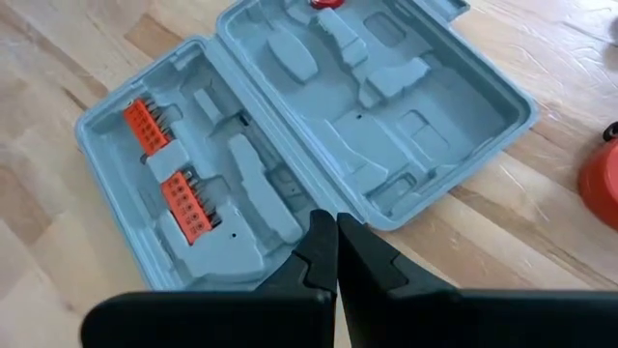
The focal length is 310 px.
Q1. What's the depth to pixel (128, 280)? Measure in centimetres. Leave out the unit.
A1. 22

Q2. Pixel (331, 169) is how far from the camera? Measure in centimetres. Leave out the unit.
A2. 20

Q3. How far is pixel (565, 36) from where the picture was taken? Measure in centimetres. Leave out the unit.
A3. 22

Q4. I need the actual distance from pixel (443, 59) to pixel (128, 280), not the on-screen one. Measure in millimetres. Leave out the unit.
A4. 275

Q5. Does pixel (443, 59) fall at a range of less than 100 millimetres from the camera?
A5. Nope.

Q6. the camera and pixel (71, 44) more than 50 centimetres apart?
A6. Nope.

